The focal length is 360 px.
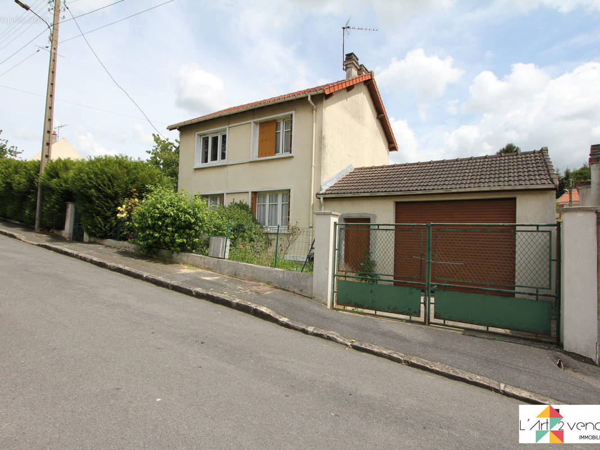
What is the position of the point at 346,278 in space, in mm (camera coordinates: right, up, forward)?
(1001, -1143, 7774)

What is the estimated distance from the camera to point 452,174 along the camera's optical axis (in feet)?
35.9

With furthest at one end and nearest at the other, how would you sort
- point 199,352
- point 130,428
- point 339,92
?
point 339,92
point 199,352
point 130,428

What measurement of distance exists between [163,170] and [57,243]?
17811 millimetres

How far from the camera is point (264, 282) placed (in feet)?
27.8

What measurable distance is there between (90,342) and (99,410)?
1647 millimetres

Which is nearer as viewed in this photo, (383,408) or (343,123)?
(383,408)

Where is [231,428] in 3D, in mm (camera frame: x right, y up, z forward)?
(-545, -1611, 2827)

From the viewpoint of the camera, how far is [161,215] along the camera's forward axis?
997cm

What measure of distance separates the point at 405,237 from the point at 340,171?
413cm

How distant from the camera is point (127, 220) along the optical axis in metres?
11.8

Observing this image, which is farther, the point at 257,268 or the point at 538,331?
the point at 257,268

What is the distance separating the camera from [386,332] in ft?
19.5

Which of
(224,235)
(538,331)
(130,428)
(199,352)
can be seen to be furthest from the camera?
(224,235)

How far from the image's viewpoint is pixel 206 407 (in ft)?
10.2

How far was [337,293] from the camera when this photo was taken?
24.3ft

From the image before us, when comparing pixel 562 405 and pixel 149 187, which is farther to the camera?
pixel 149 187

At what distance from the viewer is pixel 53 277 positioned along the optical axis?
746 centimetres

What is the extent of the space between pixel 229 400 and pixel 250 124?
39.4 feet

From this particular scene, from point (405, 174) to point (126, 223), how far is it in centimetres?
924

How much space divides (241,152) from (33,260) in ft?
25.6

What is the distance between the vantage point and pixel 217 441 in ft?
8.63

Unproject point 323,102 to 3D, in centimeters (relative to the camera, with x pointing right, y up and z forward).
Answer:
(78, 418, 1223)
